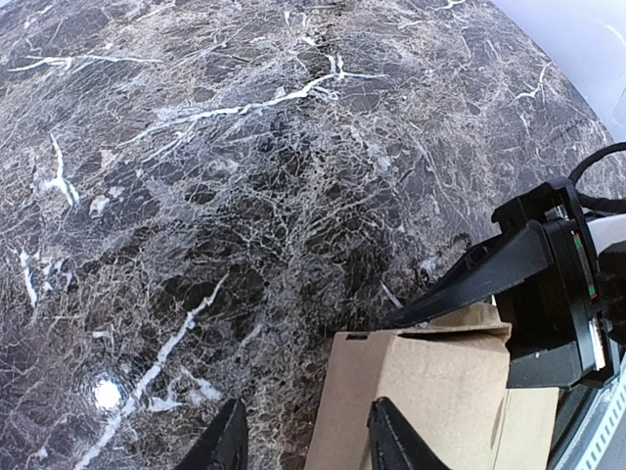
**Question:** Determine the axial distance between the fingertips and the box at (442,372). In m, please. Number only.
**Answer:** 0.012

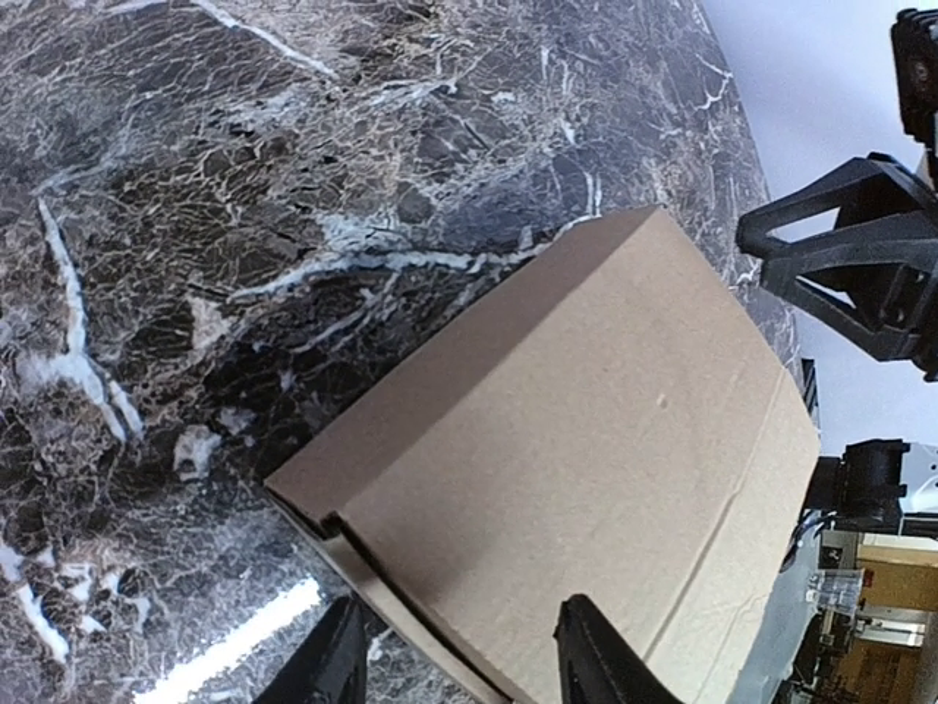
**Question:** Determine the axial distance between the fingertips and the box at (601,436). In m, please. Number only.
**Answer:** 0.053

